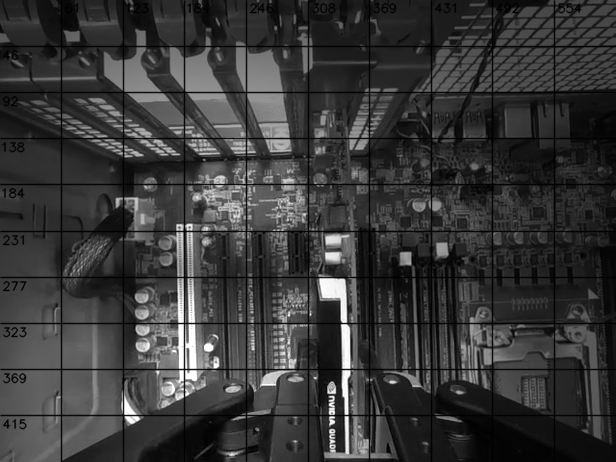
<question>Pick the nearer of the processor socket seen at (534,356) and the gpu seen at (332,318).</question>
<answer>The gpu.</answer>
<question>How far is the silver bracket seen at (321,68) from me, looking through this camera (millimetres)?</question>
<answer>118 mm.</answer>
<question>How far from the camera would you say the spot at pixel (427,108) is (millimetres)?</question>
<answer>197 mm.</answer>
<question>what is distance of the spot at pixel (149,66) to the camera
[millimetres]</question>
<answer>115 mm.</answer>
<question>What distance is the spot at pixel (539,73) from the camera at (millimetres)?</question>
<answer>164 mm.</answer>
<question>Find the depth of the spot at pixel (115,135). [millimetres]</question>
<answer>170 mm.</answer>
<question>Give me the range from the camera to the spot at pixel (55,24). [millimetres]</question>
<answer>105 mm.</answer>
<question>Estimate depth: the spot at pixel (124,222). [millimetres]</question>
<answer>171 mm.</answer>
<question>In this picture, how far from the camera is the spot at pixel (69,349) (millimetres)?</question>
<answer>172 mm.</answer>
